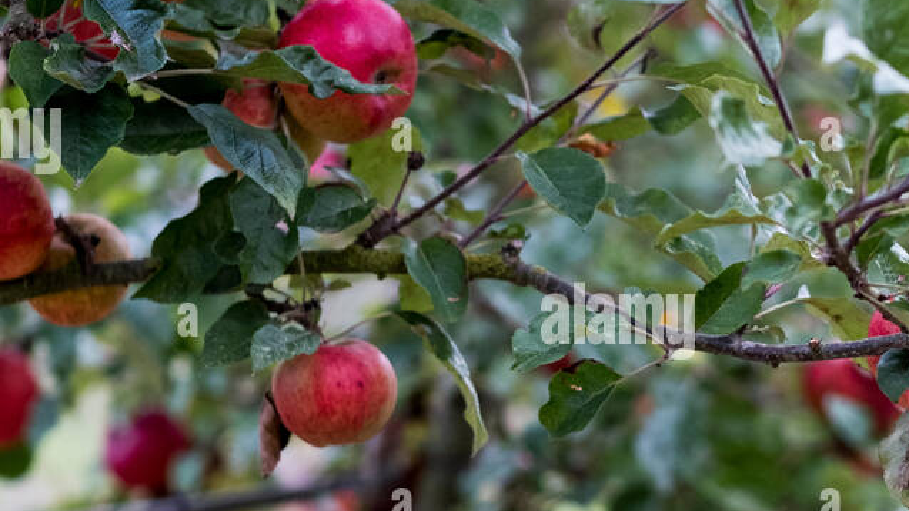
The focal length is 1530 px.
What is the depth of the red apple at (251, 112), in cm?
89.3
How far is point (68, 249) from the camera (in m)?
0.973
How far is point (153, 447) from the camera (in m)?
1.865
